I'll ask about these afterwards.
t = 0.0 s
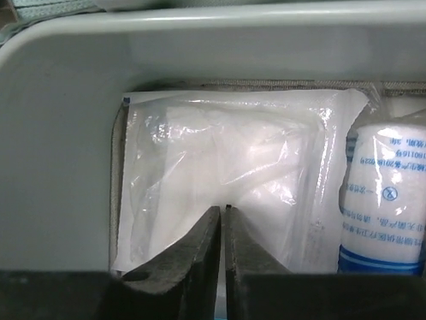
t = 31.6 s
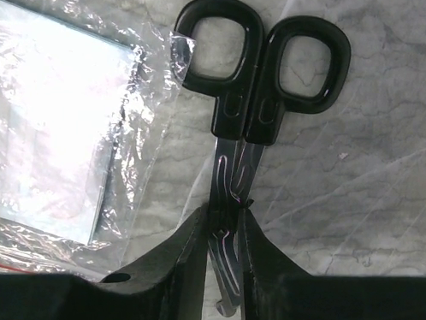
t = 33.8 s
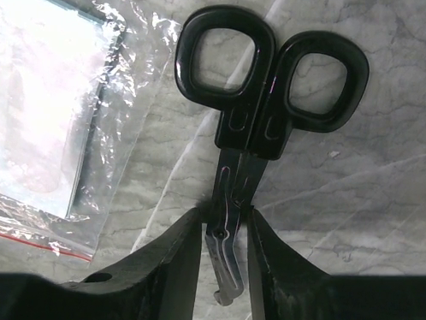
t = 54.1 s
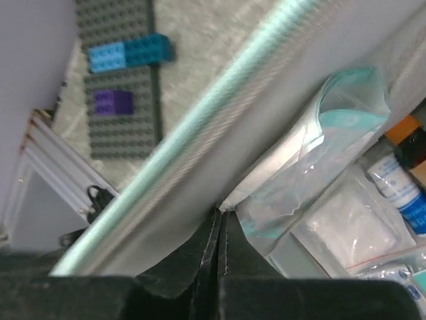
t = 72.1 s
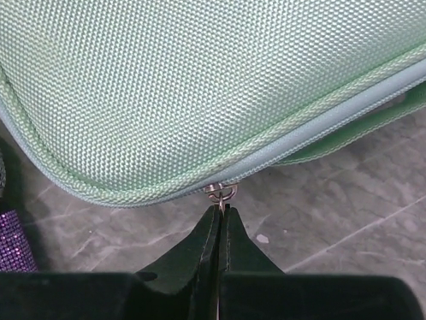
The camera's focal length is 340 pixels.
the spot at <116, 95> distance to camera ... 10.9 centimetres
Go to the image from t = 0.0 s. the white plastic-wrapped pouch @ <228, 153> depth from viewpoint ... 14.4 centimetres
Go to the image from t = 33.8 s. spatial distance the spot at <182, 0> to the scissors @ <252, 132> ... 4.8 centimetres
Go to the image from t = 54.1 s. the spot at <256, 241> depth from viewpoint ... 15.7 centimetres
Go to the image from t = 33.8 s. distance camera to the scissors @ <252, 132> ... 12.2 centimetres
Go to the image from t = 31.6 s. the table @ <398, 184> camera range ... 13.9 centimetres
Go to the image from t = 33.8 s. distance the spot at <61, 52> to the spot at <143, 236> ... 8.8 centimetres
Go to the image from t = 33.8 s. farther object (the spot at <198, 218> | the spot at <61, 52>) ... the spot at <198, 218>
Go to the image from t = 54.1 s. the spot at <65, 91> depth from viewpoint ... 57.5 centimetres
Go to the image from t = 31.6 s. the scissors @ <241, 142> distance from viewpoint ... 13.2 centimetres
